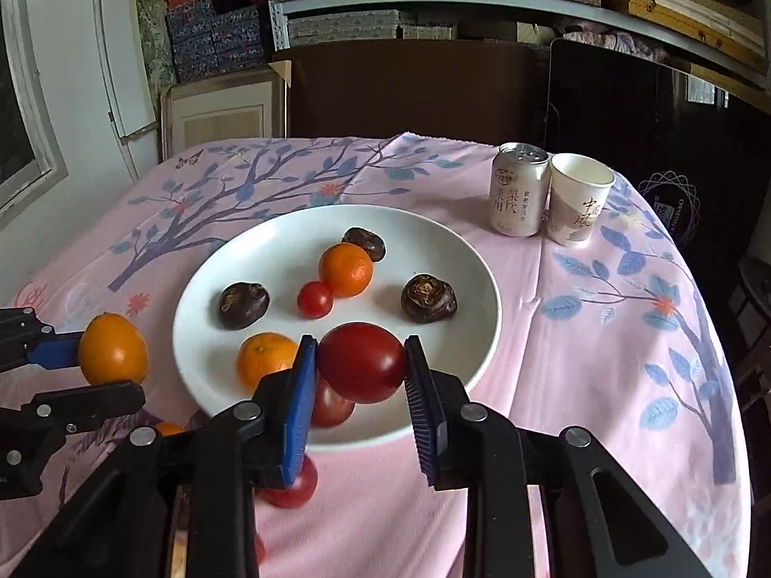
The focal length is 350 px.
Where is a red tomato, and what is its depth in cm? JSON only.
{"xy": [360, 358], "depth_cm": 10.6}
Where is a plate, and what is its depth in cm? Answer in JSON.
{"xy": [278, 253], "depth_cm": 34.2}
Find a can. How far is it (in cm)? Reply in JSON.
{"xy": [519, 186], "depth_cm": 31.7}
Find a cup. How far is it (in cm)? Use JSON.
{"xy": [569, 210], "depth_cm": 30.4}
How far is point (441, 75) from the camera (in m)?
0.965
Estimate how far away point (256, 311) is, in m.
0.273
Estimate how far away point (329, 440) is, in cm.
17.6
